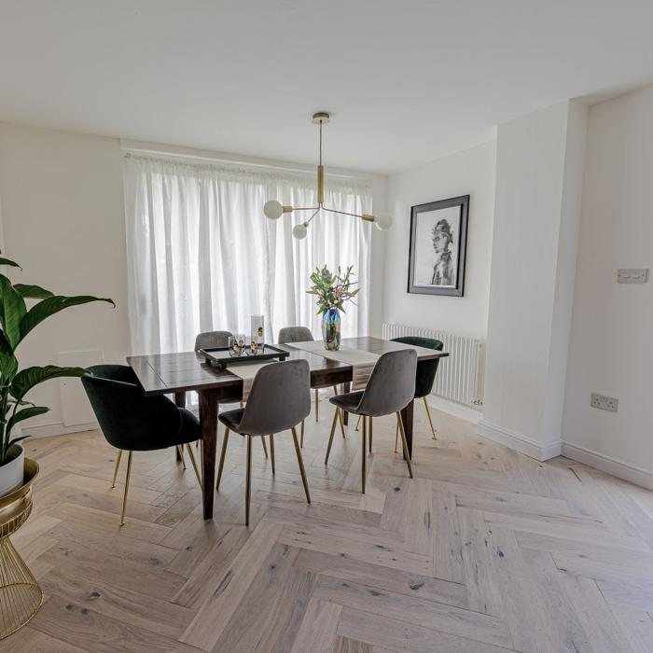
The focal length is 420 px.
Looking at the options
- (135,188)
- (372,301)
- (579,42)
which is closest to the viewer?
(579,42)

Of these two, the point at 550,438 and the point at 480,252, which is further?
the point at 480,252

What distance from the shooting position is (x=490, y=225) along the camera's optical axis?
374 centimetres

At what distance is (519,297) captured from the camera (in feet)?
10.4

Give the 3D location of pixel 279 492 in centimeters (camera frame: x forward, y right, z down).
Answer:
(265, -30, 105)

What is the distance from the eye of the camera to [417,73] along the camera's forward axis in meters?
2.42

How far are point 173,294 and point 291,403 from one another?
2.17 metres

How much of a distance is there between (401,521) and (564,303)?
6.32 feet

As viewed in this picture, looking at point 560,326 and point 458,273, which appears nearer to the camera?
point 560,326

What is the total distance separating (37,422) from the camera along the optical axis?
3510mm

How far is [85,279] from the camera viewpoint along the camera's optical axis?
360 centimetres

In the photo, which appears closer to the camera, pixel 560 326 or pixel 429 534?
pixel 429 534

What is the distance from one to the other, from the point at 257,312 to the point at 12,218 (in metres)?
2.17

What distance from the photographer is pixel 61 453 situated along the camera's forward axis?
125 inches

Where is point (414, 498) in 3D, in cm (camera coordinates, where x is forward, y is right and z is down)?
(257, 54, 106)

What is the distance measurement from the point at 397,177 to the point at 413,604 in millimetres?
4245

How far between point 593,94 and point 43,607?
4.07 meters

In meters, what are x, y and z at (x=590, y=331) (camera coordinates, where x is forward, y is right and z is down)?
(2.97, 1.88, 0.04)

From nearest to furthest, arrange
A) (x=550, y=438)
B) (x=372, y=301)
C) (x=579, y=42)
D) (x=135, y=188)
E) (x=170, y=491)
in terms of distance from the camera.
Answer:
(x=579, y=42), (x=170, y=491), (x=550, y=438), (x=135, y=188), (x=372, y=301)

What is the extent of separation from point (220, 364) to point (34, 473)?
1.06 m

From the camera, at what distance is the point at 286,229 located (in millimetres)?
4414

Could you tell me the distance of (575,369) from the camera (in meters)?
3.06

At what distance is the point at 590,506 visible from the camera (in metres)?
2.50
